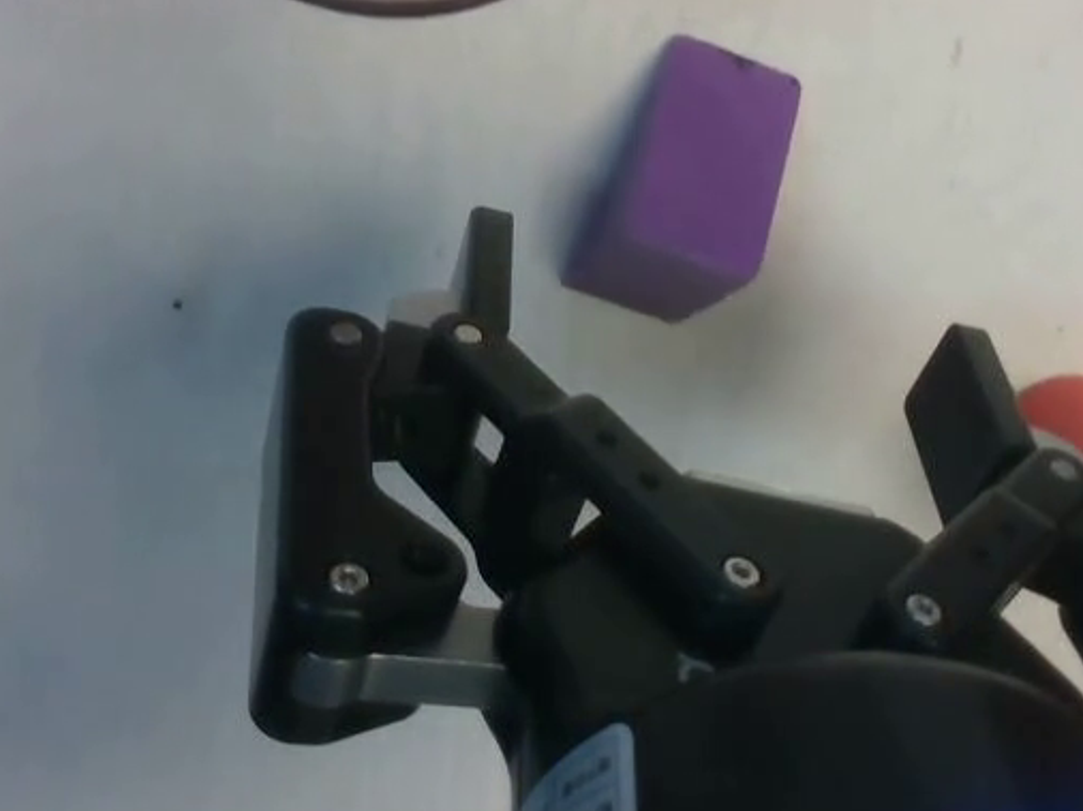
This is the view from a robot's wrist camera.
What size is the purple triangular block at (x=683, y=174) along its longest edge, in cm? Just the number.
=> 5.7
Please tell me the depth of the purple triangular block at (x=683, y=174) as seen from the camera. In cm, please. Just the number.
=> 24.5
